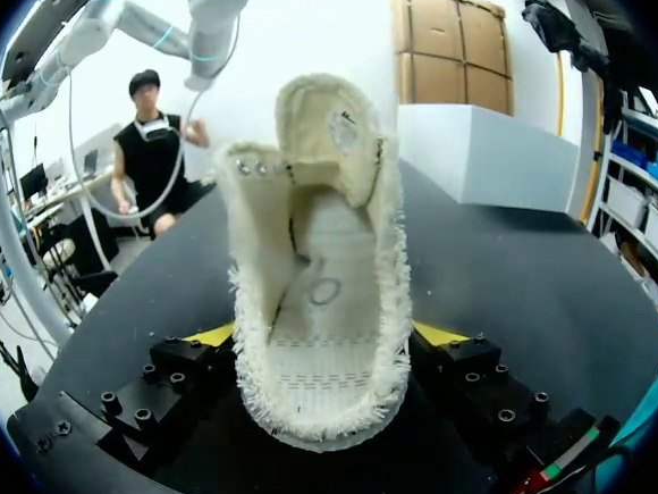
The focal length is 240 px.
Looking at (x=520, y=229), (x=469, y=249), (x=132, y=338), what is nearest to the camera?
(x=132, y=338)

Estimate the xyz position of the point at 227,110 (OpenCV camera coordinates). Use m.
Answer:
(-0.649, -0.867, 1.263)

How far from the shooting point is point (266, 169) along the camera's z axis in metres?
0.149

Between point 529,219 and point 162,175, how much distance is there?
4.660 feet

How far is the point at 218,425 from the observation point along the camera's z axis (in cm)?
7.9

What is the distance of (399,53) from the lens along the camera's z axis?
1001mm

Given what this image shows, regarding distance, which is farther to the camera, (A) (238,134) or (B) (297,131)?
(A) (238,134)

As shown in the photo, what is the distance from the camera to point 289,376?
0.093m

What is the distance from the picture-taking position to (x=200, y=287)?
0.532ft

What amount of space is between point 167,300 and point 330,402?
0.467ft

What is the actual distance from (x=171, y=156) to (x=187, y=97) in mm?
570

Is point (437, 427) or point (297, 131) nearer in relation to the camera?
point (437, 427)

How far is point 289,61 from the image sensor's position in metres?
1.106

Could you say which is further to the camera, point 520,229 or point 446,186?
point 446,186

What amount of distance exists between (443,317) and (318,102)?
0.161 meters

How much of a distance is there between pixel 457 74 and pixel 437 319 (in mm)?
1518

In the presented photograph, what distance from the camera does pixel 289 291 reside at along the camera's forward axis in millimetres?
139

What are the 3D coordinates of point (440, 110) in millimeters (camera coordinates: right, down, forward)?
(185, -224, 320)

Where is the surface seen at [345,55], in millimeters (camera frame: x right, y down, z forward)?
(99, -1124, 1082)

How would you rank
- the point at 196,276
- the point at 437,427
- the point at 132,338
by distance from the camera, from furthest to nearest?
1. the point at 196,276
2. the point at 132,338
3. the point at 437,427

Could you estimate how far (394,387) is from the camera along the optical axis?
0.060m

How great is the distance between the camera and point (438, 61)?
0.967 meters

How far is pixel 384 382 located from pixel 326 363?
0.141 ft
